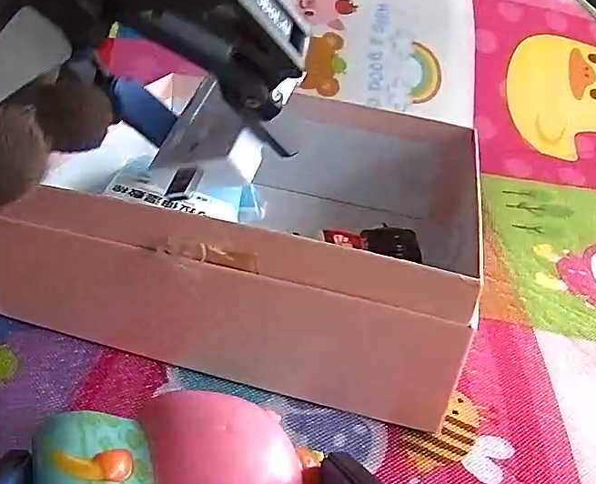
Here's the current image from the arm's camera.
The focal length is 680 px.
Query: Is the distance from the camera to point (445, 357) smaller than the distance from the camera to point (133, 58)? Return a boolean.
Result: True
Query: Could you check if point (105, 170) is closer to the camera than 10cm? Return a boolean.
Result: False
Query: Point (348, 335) is less than 10cm from camera, true? Return a boolean.
Result: False
Query: From the camera's point of view, is point (444, 451) more than 10cm away? Return a boolean.
Result: True
